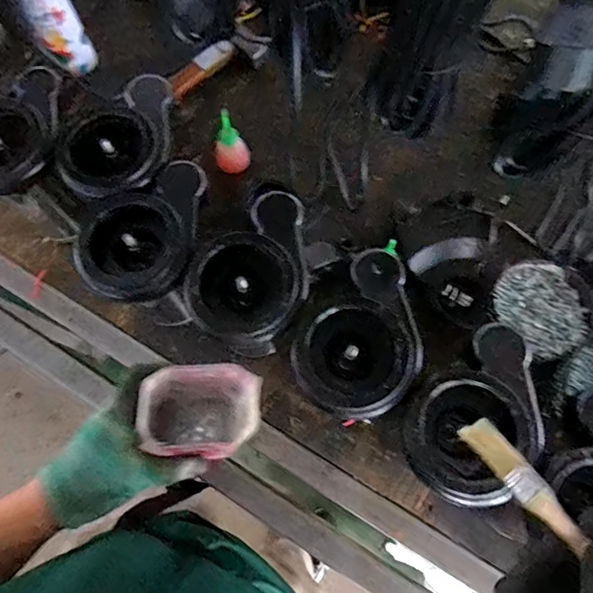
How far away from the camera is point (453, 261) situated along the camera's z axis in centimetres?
61.9

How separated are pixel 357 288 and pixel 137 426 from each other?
0.243 m

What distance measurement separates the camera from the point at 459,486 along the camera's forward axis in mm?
405

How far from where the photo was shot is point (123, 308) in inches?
25.62

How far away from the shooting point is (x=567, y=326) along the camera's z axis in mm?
614

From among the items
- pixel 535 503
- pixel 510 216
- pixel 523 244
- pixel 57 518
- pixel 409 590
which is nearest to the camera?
pixel 535 503

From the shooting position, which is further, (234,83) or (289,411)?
(234,83)

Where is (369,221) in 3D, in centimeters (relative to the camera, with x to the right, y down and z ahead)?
(11.0, -11.3, 69.6)

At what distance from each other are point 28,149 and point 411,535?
2.115 feet

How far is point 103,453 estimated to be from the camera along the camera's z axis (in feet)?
1.307

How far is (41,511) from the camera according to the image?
0.373 m

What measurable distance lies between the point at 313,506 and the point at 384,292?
3.126 feet

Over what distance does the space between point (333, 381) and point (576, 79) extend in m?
0.321

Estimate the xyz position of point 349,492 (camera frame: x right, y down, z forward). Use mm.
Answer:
(67, 247, 585)

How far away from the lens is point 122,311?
2.135ft

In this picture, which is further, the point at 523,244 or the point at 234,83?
the point at 234,83

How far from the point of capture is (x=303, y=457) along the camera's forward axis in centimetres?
59.0

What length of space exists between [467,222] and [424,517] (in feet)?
1.235

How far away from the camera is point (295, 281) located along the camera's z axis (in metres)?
0.473

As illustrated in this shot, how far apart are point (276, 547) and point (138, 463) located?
13.61 inches

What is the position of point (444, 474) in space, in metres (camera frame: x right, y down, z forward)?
(0.130, 0.157, 0.410)

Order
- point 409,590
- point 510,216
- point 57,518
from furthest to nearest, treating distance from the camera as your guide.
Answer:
point 510,216
point 409,590
point 57,518

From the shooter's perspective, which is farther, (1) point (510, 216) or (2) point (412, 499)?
(1) point (510, 216)
